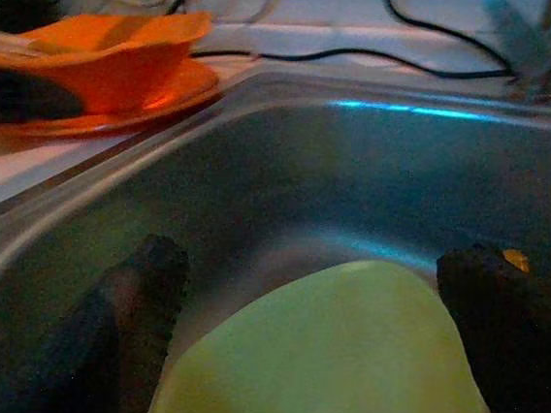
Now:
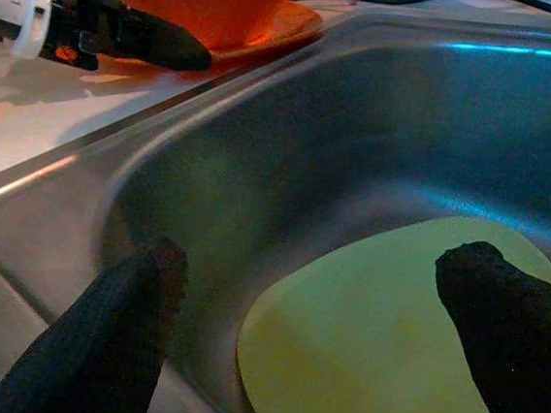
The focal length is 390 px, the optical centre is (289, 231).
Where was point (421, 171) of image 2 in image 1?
[330, 216]
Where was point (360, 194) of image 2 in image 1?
[275, 242]
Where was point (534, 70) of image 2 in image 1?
[415, 125]
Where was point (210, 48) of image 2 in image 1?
[110, 113]
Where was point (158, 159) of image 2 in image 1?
[49, 238]
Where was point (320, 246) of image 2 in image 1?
[238, 299]
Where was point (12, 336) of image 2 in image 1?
out of view
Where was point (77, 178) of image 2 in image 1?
out of view
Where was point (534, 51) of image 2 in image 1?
[412, 109]
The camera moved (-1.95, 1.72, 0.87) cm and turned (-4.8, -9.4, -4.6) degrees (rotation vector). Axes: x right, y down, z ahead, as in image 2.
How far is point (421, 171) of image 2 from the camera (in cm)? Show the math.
Same point in image 1: (330, 216)
Lens distortion: small
Corrected for the turn = (330, 216) rotated by (4.8, 9.4, 4.6) degrees = (399, 188)
Parallax in x = 399 - 421 = -22 px
Pixels from centre = 399 - 289 = 110 px
Depth = (focal length * move right - pixels from centre * move ahead) / parallax = (390 * (-1.95) - 110 * 0.87) / (-22) = (-760.5 - 95.7) / (-22) = -856.2 / (-22) = 38.9 cm
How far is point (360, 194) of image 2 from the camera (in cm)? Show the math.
Same point in image 1: (275, 242)
Lens distortion: small
Corrected for the turn = (275, 242) rotated by (4.8, 9.4, 4.6) degrees = (340, 211)
Parallax in x = 340 - 360 = -20 px
Pixels from centre = 340 - 289 = 51 px
Depth = (focal length * move right - pixels from centre * move ahead) / parallax = (390 * (-1.95) - 51 * 0.87) / (-20) = (-760.5 - 44.37) / (-20) = -804.87 / (-20) = 40.2 cm
